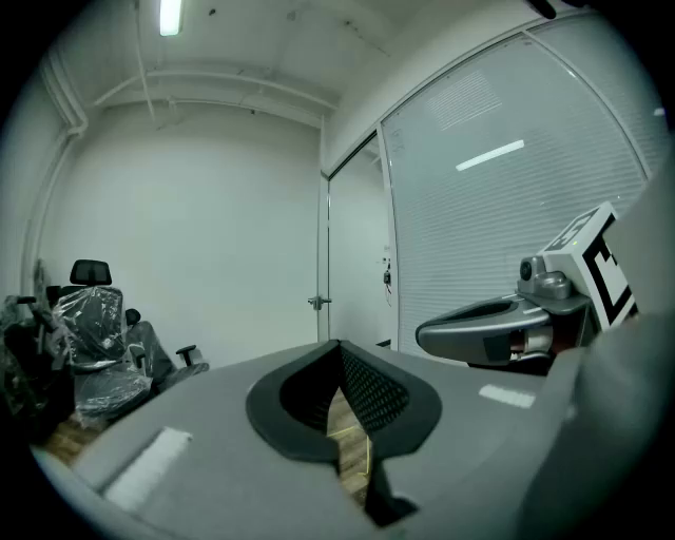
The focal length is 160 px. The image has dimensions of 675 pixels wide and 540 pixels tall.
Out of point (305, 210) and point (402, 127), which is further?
point (305, 210)

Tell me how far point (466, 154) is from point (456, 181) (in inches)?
5.54

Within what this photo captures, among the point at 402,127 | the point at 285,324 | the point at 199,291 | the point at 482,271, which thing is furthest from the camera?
the point at 285,324

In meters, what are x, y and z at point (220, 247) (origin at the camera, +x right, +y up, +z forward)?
(-1.043, 0.187, 1.224)

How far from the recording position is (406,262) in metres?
0.793

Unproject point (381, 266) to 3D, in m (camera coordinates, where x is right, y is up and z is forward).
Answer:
(0.281, 0.013, 1.020)

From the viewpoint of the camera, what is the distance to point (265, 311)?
1.377 m

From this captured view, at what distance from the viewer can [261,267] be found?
1.394 metres

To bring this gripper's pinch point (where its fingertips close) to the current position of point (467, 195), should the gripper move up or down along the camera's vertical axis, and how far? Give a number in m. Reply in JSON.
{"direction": "up", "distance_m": 0.357}

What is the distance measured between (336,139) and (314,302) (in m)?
1.663

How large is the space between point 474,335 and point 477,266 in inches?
24.23

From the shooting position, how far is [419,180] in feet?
2.363

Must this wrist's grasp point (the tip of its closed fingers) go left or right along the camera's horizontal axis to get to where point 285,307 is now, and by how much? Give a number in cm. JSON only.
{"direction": "left", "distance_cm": 52.0}

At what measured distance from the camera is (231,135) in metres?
1.272

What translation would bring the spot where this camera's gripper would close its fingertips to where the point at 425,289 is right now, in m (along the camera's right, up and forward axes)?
(0.405, -0.047, 0.586)

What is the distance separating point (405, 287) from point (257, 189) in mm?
1606

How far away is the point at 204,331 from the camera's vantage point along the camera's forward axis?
1085 mm

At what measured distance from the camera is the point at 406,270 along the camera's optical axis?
0.791 m

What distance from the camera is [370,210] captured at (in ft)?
3.633

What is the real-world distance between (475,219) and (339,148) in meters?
1.437

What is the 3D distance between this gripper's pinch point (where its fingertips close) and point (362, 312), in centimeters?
108.2

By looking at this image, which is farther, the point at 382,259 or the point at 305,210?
the point at 305,210

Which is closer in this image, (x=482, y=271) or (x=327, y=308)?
(x=482, y=271)

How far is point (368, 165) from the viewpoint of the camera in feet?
3.682

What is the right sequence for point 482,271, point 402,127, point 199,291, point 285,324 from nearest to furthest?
point 482,271 < point 402,127 < point 199,291 < point 285,324

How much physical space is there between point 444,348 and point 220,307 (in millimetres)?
1574

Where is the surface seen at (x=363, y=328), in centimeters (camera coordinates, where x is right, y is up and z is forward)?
(18.4, -44.5, 112.4)
